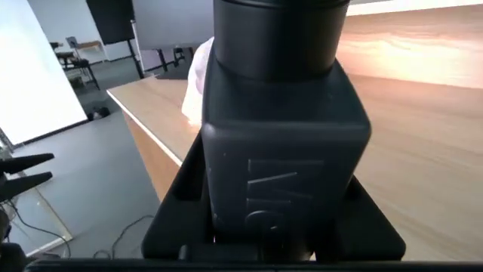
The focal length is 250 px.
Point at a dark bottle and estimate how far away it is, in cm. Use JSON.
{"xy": [285, 128], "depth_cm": 5.3}
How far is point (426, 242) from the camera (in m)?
0.231
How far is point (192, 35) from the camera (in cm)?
97.0
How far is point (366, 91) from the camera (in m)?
0.547
